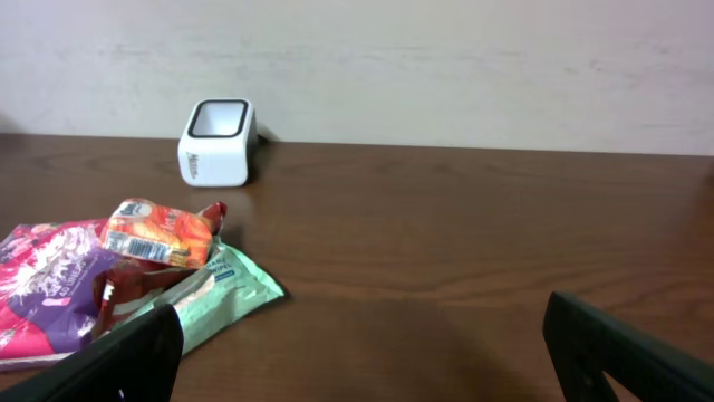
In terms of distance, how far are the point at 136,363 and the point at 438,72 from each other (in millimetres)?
546

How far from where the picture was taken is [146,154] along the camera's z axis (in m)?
0.565

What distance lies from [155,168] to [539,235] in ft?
1.702

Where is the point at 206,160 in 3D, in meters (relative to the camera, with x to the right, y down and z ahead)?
(-0.185, -0.049, 0.455)

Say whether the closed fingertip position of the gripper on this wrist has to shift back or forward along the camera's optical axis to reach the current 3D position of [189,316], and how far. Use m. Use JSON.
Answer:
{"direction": "forward", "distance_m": 0.162}

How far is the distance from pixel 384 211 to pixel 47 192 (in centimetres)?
43.8

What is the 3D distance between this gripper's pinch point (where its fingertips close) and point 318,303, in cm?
22.6

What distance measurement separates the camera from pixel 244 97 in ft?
1.897

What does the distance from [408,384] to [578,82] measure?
1.685 ft

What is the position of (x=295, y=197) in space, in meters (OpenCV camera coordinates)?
(-0.074, -0.003, 0.460)

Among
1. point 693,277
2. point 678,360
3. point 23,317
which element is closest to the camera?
point 678,360

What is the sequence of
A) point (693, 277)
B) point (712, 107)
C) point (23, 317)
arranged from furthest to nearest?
point (712, 107)
point (693, 277)
point (23, 317)

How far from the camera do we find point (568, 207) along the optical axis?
0.446 metres

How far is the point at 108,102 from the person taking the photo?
1.955 feet

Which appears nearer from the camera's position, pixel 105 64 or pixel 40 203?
pixel 40 203

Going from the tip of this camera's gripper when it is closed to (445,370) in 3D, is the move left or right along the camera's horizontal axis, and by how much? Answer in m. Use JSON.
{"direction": "right", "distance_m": 0.066}

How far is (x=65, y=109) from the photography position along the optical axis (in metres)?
0.608

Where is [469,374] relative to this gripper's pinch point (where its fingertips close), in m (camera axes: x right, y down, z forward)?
(0.082, 0.089, 0.161)

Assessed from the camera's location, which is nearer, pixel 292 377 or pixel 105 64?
pixel 292 377

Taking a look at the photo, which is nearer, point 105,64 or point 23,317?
point 23,317

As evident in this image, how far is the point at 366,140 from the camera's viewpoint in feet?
1.986

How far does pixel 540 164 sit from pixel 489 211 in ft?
0.579

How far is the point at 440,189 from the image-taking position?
479 mm

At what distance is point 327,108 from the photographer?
58.1 cm

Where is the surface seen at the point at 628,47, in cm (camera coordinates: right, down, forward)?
(39.0, -21.6, 50.9)

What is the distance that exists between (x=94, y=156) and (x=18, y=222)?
17.8cm

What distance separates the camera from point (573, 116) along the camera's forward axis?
0.564m
